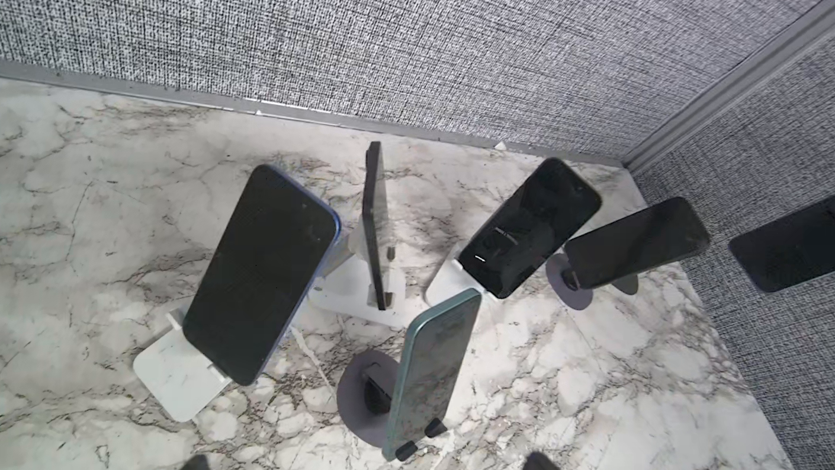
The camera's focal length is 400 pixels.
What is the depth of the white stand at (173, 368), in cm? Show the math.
Real size ≈ 6.6 cm
Endpoints: (151, 344), (206, 405)
Size in pixels = sqrt((206 - 151)^2 + (405 - 344)^2) = 82 px
Distance from the camera = focal length * real size / size in pixels = 400 * 6.6 / 82 = 32.2 cm
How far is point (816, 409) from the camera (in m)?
0.631
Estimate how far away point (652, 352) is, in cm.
59.1
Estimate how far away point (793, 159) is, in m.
0.657
